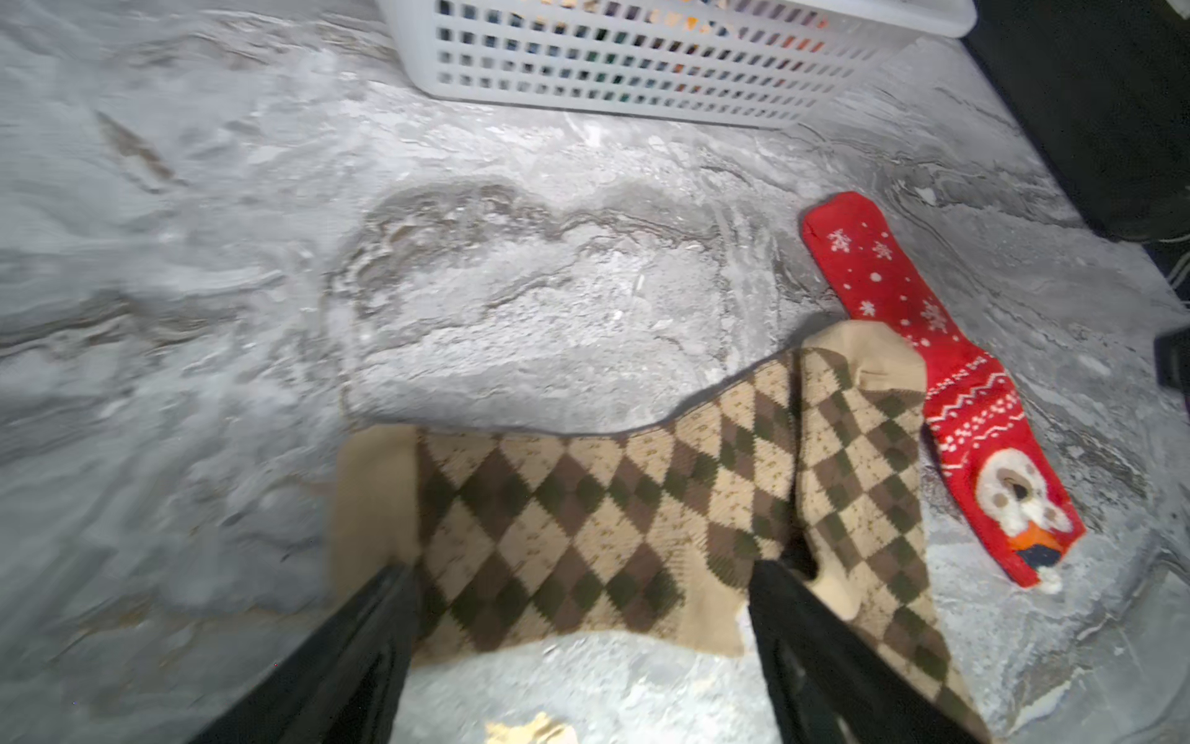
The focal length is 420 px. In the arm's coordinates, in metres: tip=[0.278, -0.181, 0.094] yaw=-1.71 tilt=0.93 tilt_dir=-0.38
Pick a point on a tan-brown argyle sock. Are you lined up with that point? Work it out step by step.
Tan-brown argyle sock: at (576, 533)
Spot straight below the gripper: (526, 575)
Gap right in the image: about 0.021 m
Gap up in the image: about 0.015 m
Image right, in the arm's axes = (cos(yaw), sin(yaw)) = (cos(-1.71), sin(-1.71)) = (-0.139, -0.990)
Image up, in the arm's axes = (-sin(yaw), cos(yaw)) = (0.990, -0.139)
Move = gap right * image right + gap up * image up = 0.021 * (-0.139, -0.990) + 0.015 * (0.990, -0.139) = (0.012, -0.023) m
New position = tip + move = (0.278, -0.181) + (0.012, -0.023) = (0.290, -0.204) m
Length of the move = sqrt(0.012^2 + (-0.023)^2) = 0.026 m
Lined up (within 0.02 m)? 0.026 >= 0.02, so no
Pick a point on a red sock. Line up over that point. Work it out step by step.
Red sock: at (1006, 487)
Spot straight below the gripper: (526, 575)
Gap right in the image: about 0.280 m
Gap up in the image: about 0.039 m
Image right, in the arm's axes = (cos(yaw), sin(yaw)) = (cos(-1.71), sin(-1.71)) = (-0.139, -0.990)
Image up, in the arm's axes = (-sin(yaw), cos(yaw)) = (0.990, -0.139)
Move = gap right * image right + gap up * image up = 0.280 * (-0.139, -0.990) + 0.039 * (0.990, -0.139) = (0.000, -0.283) m
New position = tip + move = (0.278, -0.181) + (0.000, -0.283) = (0.278, -0.464) m
Length of the move = sqrt(0.000^2 + (-0.283)^2) = 0.283 m
Lined up already (within 0.02 m)? 0.283 >= 0.02, so no
